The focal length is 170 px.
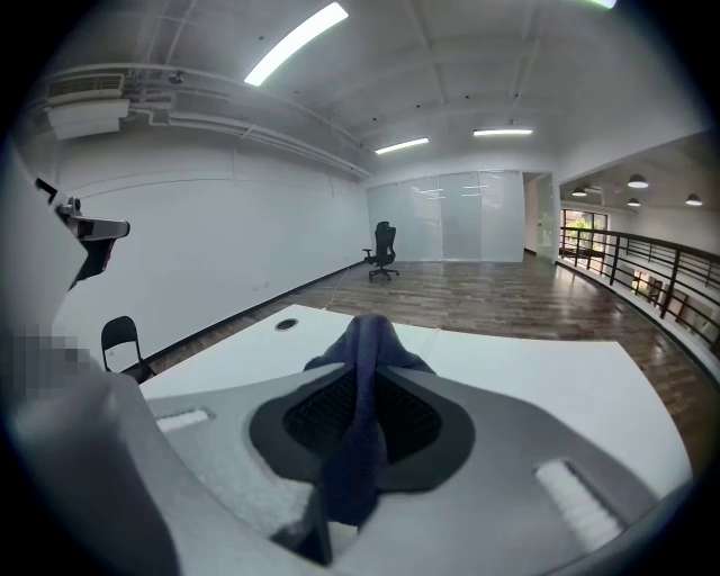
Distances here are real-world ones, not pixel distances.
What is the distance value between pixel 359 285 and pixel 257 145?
2880mm

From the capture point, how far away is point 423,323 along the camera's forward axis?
5.278 ft

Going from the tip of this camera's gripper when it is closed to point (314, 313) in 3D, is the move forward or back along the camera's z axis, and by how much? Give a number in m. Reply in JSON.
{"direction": "forward", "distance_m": 0.364}

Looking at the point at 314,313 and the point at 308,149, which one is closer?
the point at 314,313

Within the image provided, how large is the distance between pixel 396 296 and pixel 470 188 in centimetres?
313.6

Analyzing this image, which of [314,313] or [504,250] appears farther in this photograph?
[504,250]

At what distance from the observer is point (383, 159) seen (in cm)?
379.3

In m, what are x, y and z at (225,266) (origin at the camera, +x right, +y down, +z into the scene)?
(-1.905, -0.254, 1.901)

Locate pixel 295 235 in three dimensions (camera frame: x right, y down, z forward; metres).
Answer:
(-1.284, -0.886, 2.860)

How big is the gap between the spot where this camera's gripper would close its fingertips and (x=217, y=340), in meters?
2.370

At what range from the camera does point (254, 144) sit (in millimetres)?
1888

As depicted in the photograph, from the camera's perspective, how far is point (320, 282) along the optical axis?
133.31 inches

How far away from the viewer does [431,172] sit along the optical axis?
11.269 ft

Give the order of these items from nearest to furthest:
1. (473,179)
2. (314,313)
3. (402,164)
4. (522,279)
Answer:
1. (314,313)
2. (522,279)
3. (473,179)
4. (402,164)

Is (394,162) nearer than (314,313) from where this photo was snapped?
No

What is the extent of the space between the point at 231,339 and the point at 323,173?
3864 millimetres

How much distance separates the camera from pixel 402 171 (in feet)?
12.203

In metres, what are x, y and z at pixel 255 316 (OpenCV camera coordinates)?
(-1.572, 0.452, 2.143)

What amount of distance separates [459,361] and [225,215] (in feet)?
9.103

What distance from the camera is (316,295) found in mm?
2735

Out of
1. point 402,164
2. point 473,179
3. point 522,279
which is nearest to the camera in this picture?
point 522,279

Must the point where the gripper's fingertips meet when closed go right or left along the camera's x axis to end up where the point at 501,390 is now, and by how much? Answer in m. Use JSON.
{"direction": "right", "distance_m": 0.181}

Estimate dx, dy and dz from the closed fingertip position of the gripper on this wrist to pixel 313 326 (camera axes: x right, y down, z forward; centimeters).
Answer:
(-12.3, 4.9, 29.0)

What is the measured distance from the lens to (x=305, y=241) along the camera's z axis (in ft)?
10.056

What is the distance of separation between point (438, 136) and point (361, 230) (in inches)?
119.86

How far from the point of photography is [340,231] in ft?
12.722

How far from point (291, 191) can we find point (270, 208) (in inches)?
22.09
